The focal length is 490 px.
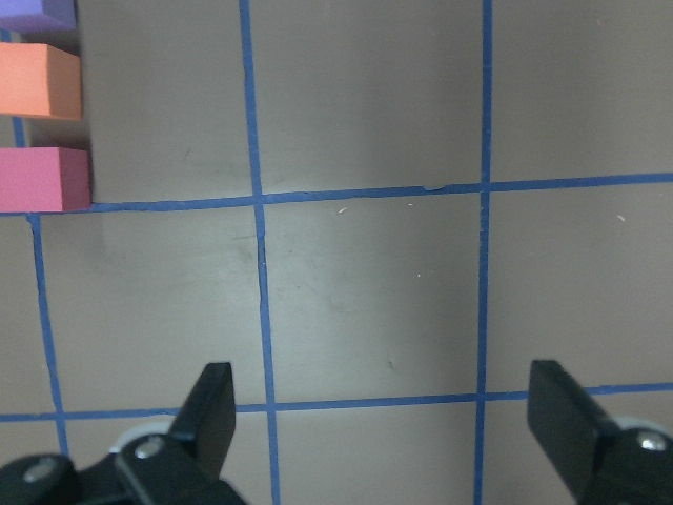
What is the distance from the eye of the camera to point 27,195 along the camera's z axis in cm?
45.2

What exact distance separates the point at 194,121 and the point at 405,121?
216 mm

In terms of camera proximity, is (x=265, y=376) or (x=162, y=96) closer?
(x=162, y=96)

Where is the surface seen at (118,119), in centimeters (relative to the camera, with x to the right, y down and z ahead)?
(-23.1, -13.4, 49.9)

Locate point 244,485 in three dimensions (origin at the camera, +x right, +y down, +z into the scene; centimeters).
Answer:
(-11.9, 27.6, 57.8)

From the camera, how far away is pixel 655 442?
9.7 centimetres

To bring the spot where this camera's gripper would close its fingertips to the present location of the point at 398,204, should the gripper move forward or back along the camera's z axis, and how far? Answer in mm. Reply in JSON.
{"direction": "forward", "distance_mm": 362}

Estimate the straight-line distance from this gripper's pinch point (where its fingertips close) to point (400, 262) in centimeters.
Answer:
37.8

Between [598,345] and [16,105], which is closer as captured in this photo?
[16,105]

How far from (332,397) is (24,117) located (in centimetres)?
43.8

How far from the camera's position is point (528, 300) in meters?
0.545

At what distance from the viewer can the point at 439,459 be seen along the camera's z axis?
1.896 ft

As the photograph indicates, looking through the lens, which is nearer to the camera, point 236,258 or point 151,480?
point 151,480

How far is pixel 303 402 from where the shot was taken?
56.1cm

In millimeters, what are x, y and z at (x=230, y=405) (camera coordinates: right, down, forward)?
(-33, 45, 142)

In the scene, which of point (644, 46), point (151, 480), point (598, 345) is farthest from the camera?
point (598, 345)

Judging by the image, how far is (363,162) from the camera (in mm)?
513

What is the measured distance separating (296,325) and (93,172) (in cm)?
26.6

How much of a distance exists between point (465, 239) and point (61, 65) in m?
0.431

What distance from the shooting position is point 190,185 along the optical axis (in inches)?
20.22

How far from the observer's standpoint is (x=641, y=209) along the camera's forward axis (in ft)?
1.731

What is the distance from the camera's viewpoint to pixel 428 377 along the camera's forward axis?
1.834 ft

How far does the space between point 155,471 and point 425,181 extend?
1.498ft

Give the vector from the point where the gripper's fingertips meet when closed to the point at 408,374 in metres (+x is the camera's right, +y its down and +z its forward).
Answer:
(0.060, 0.101, 0.399)

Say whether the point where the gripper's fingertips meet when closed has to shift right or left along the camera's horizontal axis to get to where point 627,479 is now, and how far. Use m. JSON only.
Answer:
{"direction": "right", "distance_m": 0.039}

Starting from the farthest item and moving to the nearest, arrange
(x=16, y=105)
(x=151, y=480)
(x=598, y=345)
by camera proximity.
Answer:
(x=598, y=345)
(x=16, y=105)
(x=151, y=480)

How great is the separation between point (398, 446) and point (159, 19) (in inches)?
20.68
